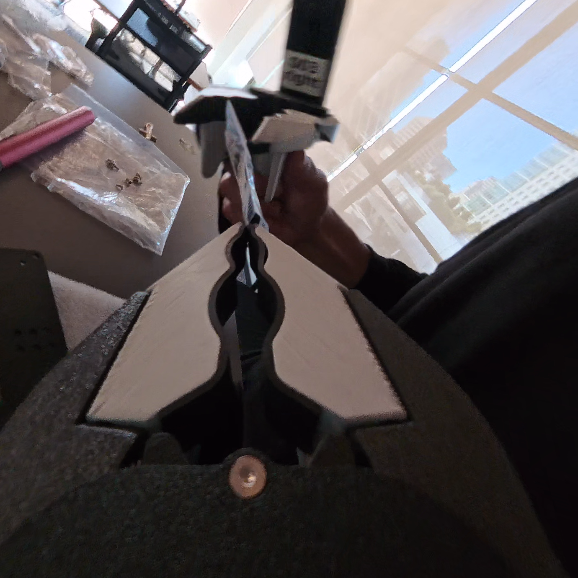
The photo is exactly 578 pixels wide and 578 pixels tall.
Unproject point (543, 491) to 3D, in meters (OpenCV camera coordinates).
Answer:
(0.115, 0.092, 0.182)

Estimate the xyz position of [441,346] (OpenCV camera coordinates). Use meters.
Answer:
(0.100, 0.035, 0.245)

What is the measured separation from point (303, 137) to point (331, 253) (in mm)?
147

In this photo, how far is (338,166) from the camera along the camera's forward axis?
274.8cm

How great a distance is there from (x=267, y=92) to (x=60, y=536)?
11.14 inches

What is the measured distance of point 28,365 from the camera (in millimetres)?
179

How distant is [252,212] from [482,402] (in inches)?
6.70

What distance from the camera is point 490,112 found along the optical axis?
6.737 ft

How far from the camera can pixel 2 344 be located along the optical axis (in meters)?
0.174

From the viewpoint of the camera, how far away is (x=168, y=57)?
1.783m

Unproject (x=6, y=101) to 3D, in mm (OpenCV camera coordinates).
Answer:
(-266, -178, 272)

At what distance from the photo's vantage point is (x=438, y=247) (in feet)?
6.676

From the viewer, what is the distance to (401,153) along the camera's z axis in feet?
7.849

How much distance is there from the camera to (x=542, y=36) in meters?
1.935

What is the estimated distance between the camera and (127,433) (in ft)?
0.199

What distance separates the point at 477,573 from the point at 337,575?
0.69 inches
